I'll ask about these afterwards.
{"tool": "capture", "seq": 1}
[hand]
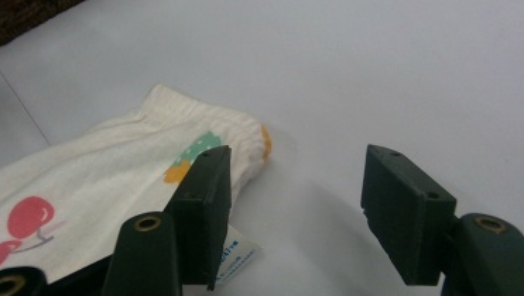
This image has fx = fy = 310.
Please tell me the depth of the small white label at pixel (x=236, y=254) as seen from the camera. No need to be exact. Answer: About 118 millimetres from the camera.
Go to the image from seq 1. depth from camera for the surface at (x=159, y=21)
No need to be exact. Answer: It's roughly 237 millimetres from the lens.
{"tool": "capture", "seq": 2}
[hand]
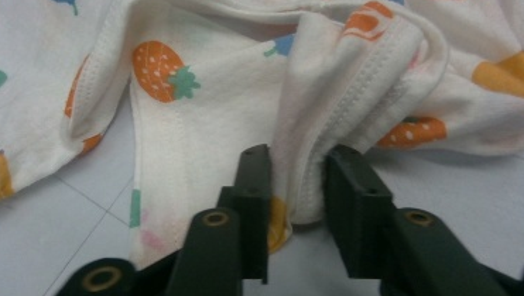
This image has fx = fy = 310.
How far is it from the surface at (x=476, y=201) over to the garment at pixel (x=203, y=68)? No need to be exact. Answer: Around 113 millimetres.
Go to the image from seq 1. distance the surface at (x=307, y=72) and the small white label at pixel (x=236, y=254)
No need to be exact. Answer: 111 millimetres or so.
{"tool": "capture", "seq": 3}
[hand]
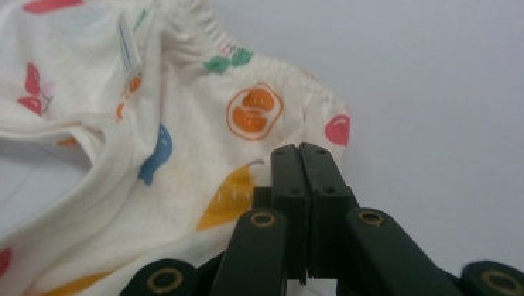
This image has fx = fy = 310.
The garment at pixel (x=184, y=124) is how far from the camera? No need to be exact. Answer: 136 millimetres from the camera.
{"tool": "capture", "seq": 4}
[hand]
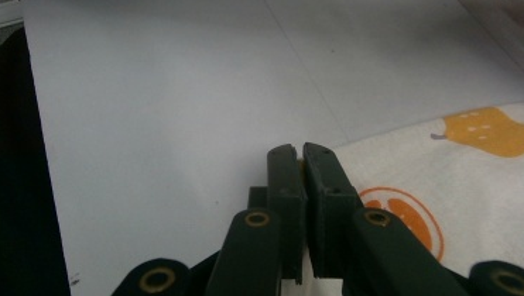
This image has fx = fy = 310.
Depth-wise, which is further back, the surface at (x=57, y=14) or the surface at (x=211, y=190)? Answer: It would be the surface at (x=57, y=14).
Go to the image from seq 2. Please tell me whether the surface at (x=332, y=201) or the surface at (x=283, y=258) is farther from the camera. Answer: Probably the surface at (x=283, y=258).
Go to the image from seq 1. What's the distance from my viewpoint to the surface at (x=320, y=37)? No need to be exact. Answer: Looks like 195 millimetres.
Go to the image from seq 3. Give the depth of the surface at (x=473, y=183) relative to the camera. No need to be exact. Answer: Roughly 146 millimetres.
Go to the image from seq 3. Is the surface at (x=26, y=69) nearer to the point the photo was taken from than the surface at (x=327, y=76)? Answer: Yep
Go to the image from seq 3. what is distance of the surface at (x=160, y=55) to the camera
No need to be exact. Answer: Maybe 141 millimetres.
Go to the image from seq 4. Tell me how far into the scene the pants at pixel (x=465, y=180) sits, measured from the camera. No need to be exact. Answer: I'd say 117 millimetres.
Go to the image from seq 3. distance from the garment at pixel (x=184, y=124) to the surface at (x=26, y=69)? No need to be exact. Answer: Around 74 millimetres, point to point.
